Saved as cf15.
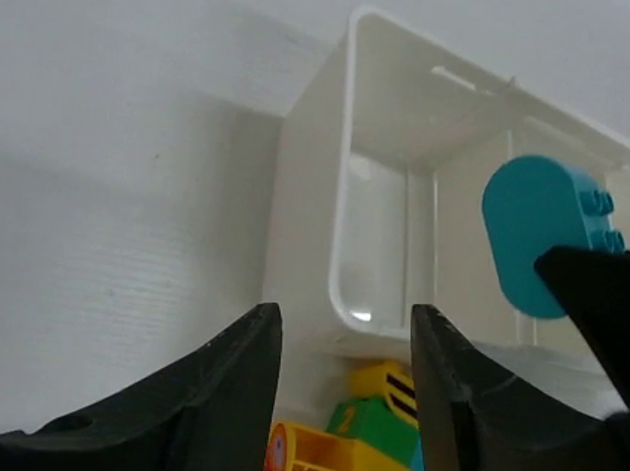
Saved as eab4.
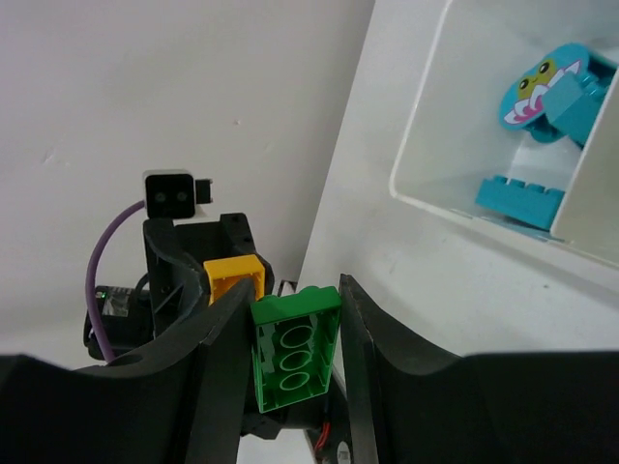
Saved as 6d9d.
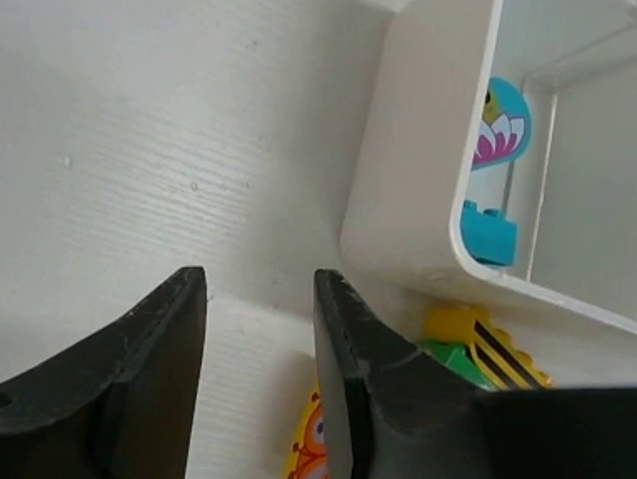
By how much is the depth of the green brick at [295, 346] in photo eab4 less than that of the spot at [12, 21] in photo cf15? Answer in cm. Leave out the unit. 13.2
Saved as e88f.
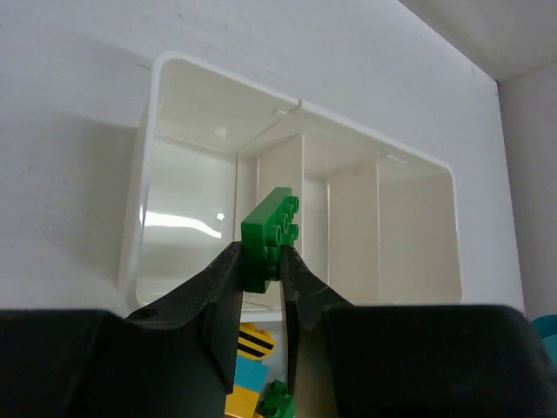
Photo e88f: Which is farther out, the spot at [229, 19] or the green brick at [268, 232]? spot at [229, 19]
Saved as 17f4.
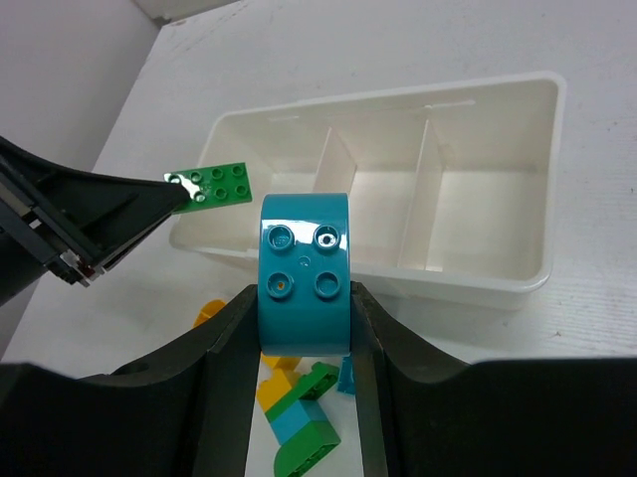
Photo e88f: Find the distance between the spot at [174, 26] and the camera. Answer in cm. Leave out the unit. 29.0
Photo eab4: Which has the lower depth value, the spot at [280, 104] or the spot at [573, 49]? spot at [573, 49]
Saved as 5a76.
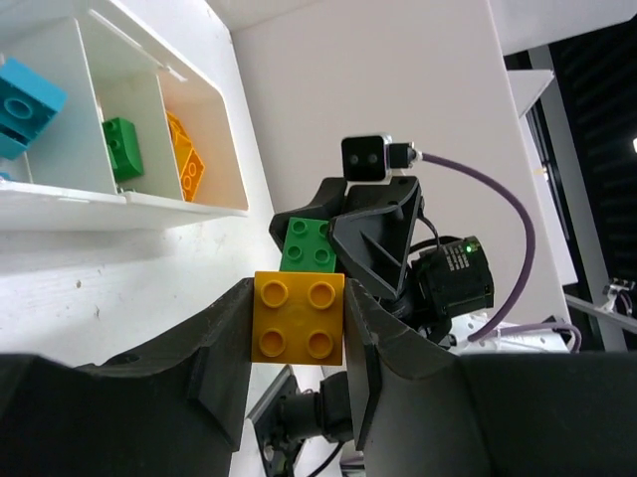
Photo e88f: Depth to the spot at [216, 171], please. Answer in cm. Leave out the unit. 28.8
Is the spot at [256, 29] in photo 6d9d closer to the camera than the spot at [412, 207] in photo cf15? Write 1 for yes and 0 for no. 1
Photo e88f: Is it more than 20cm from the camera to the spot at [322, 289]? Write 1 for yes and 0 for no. 0
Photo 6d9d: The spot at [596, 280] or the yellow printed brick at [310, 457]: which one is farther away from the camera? spot at [596, 280]
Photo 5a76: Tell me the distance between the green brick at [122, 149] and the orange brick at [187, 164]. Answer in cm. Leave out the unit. 6.6
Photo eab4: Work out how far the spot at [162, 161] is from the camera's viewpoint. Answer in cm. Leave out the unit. 64.7
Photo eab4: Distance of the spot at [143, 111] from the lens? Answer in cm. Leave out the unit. 61.9
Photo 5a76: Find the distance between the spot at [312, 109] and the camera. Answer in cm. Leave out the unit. 86.2
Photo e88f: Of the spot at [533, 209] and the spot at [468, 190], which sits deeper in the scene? spot at [533, 209]
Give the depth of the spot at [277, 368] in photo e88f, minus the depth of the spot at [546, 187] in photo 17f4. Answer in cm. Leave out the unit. 7.7
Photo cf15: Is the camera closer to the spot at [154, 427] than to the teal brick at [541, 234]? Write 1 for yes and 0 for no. 1
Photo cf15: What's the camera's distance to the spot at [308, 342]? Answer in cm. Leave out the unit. 27.5
